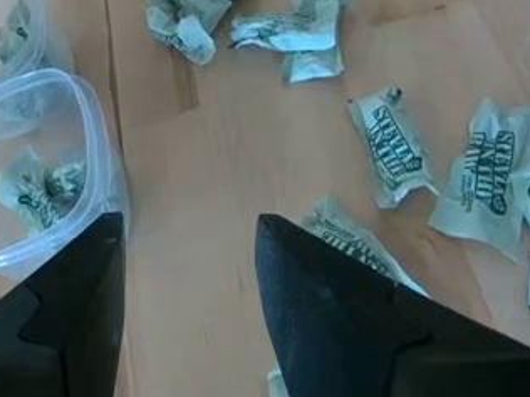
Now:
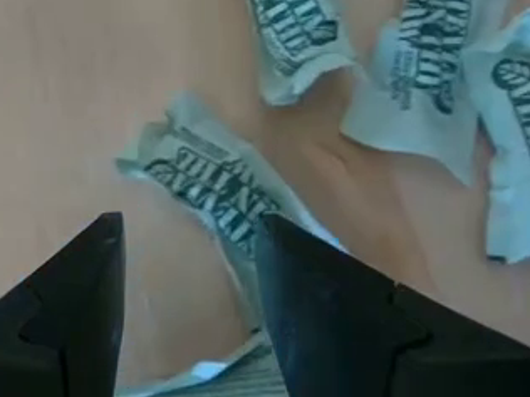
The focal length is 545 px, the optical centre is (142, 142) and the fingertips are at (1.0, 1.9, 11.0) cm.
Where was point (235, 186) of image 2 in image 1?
[358, 255]
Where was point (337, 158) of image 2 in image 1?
[427, 241]
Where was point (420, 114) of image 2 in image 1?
[478, 215]
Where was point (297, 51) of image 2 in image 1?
[397, 175]
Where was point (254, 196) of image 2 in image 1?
[369, 261]
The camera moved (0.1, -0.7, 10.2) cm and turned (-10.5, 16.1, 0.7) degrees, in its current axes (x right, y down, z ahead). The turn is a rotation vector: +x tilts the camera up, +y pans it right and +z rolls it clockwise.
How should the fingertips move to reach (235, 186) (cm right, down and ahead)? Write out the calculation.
In image 1: (358, 255)
Lens distortion: small
With the camera's turn undone = (358, 255) rotated by (10.5, -16.1, -0.7) degrees = (193, 147)
Disparity in x = 193 - 235 = -42 px
Pixels from centre = 193 - 142 = 51 px
Depth = (focal length × move right - pixels from centre × move ahead) / disparity = (545 × 0.1 - 51 × 10.2) / (-42) = (54.5 - 520.2) / (-42) = -465.7 / (-42) = 11.1 cm
Right of the camera = (x - centre x) × depth / focal length = (235 - 142) × 11.1 / 545 = 1.9 cm
Down from the camera = (y - centre y) × depth / focal length = (186 - 142) × 11.1 / 545 = 0.9 cm
Offset = (right, down, depth) - fingertips = (1.9, 0.9, 11.1) - (1.0, 1.9, 11.0) = (0.9, -1.0, 0.1) cm
Is that point where the fingertips would close? yes
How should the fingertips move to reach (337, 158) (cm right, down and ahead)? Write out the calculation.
In image 1: (427, 241)
Lens distortion: small
With the camera's turn undone = (427, 241) rotated by (10.5, -16.1, -0.7) degrees = (250, 133)
Disparity in x = 250 - 337 = -87 px
Pixels from centre = 250 - 142 = 108 px
Depth = (focal length × move right - pixels from centre × move ahead) / disparity = (545 × 0.1 - 108 × 10.2) / (-87) = (54.5 - 1101.6) / (-87) = -1047.1 / (-87) = 12.0 cm
Right of the camera = (x - centre x) × depth / focal length = (337 - 142) × 12.0 / 545 = 4.3 cm
Down from the camera = (y - centre y) × depth / focal length = (158 - 142) × 12.0 / 545 = 0.4 cm
Offset = (right, down, depth) - fingertips = (4.3, 0.4, 12.0) - (1.0, 1.9, 11.0) = (3.3, -1.5, 1.0) cm
Is that point where the fingertips would close? no
